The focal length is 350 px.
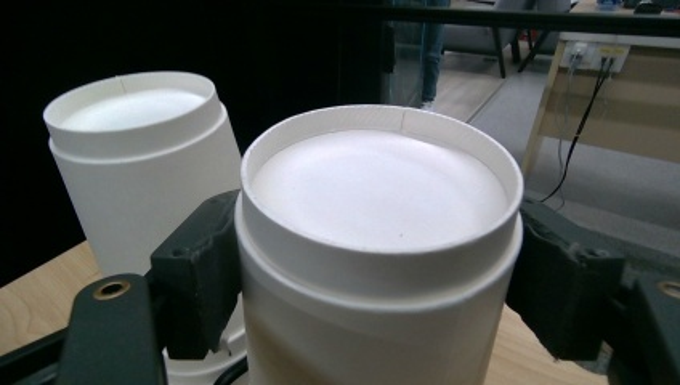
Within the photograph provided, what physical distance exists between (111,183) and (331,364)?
9.7 cm

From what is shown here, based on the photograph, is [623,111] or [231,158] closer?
[231,158]

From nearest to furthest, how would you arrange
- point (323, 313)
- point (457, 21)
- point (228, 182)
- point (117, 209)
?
point (323, 313), point (117, 209), point (228, 182), point (457, 21)

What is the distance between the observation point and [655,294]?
6.0cm

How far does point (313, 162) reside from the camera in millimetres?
90

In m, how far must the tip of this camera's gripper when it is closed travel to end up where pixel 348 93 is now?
1.364

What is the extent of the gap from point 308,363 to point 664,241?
179.1cm

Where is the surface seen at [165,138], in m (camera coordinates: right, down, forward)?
(-0.059, -0.018, 0.118)

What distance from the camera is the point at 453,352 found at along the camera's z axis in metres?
0.068

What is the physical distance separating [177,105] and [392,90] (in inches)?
61.23

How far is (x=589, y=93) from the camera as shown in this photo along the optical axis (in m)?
1.163

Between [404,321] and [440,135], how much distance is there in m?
0.056

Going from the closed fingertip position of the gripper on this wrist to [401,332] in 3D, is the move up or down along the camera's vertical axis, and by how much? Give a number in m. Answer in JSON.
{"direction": "down", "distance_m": 0.019}

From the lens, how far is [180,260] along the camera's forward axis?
6.6cm

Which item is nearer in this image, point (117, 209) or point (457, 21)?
point (117, 209)

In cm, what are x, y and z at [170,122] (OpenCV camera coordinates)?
(-5.7, -2.4, 11.8)

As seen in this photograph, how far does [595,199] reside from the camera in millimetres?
1565

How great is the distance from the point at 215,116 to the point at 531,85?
3.091 m

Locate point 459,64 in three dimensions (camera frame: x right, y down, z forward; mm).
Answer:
(1133, -1199, 3272)

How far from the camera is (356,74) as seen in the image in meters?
1.377

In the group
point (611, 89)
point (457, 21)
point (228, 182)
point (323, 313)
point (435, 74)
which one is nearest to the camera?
point (323, 313)

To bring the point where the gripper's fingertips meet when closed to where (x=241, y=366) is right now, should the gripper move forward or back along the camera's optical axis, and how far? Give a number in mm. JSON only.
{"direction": "forward", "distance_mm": 59}

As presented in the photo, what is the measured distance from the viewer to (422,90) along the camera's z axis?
214.7 cm

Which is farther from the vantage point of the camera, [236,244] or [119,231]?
[119,231]

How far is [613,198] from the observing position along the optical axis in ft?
5.151

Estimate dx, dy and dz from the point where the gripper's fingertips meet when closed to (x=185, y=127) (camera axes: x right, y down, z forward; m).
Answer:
(-0.063, -0.029, 0.009)

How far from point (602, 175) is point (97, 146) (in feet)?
6.942
